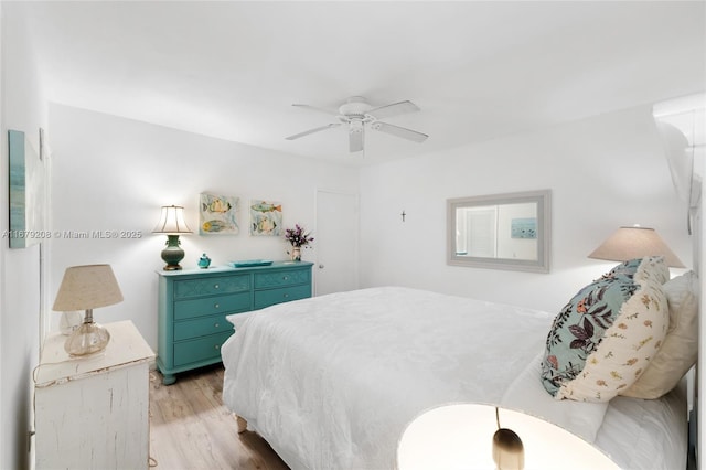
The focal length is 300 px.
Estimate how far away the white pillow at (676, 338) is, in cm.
88.9
